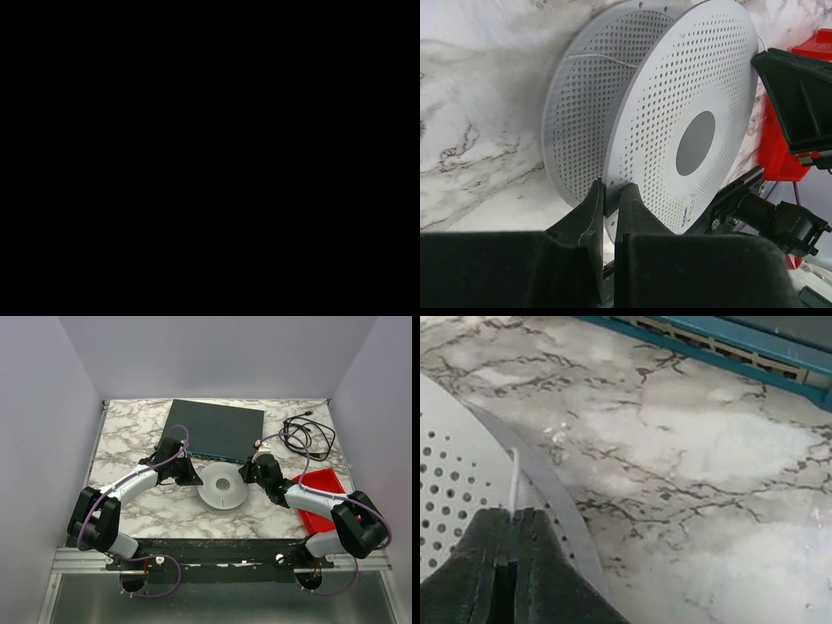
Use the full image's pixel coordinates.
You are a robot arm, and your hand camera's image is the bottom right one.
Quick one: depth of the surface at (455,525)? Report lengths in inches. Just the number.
6
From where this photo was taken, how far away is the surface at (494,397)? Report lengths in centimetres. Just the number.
23
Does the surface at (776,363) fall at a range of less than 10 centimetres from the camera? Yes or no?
No
